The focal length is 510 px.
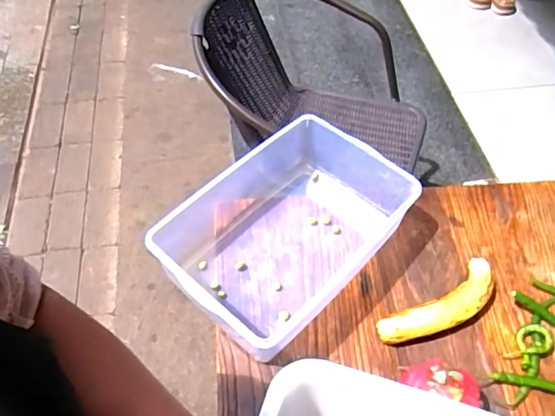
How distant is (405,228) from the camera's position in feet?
2.435

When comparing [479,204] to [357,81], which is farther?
[357,81]

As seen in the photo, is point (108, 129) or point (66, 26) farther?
point (66, 26)

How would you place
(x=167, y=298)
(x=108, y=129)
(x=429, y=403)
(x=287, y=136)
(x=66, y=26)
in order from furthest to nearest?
1. (x=66, y=26)
2. (x=108, y=129)
3. (x=167, y=298)
4. (x=287, y=136)
5. (x=429, y=403)

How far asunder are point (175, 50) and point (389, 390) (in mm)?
1736

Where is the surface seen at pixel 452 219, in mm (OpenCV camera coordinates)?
(260, 18, 756)

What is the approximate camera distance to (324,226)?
74.3 cm

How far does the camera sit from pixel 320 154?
0.787 meters

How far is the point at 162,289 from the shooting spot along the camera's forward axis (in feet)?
4.731

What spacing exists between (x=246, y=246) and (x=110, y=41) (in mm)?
1632

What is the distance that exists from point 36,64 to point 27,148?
465 millimetres

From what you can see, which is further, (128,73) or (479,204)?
(128,73)

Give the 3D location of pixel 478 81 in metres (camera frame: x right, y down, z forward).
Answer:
(0.992, -0.627, 2.514)

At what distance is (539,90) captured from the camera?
1926 millimetres

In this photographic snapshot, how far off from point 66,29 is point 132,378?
209.9cm

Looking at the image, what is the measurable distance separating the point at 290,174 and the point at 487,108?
1394mm

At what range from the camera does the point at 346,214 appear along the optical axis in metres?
0.761

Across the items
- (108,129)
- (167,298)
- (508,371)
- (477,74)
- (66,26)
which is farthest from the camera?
(477,74)

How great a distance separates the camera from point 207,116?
6.096 ft

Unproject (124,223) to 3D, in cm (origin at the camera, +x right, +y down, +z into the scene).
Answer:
(-46.9, 4.8, 156.1)

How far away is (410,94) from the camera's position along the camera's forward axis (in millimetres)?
1985

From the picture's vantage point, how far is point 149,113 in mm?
1849

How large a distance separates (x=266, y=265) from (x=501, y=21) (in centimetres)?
220.1
